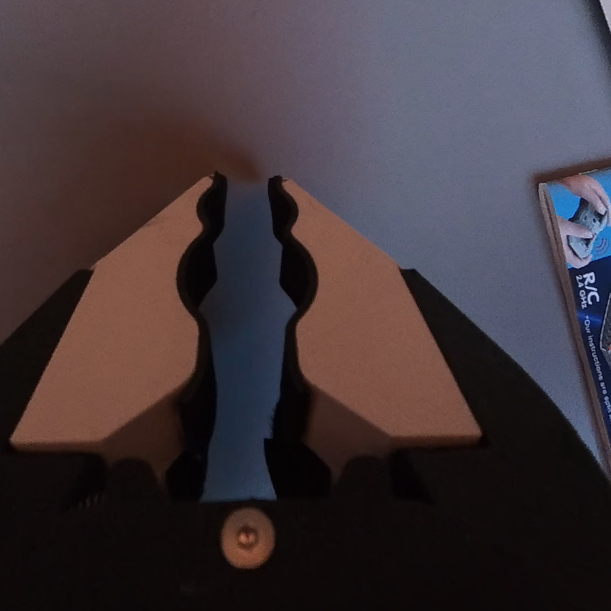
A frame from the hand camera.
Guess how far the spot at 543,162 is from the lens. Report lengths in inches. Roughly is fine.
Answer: 8 inches.
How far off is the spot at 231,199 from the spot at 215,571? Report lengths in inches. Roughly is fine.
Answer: 5 inches.
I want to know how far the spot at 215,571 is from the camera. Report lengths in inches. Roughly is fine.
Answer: 2 inches.
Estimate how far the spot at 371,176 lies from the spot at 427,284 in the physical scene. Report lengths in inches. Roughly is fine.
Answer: 3 inches.
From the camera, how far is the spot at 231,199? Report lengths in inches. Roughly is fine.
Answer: 6 inches.
